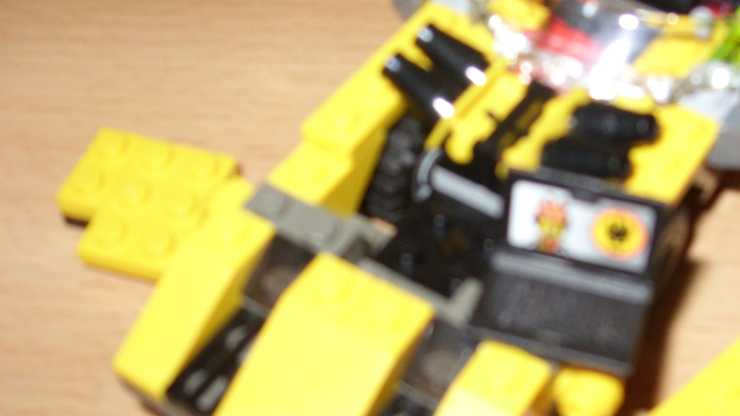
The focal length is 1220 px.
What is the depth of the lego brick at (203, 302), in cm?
15.3
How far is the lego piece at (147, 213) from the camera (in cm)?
19.5
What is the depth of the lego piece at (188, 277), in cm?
15.3
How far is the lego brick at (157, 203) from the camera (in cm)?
19.5
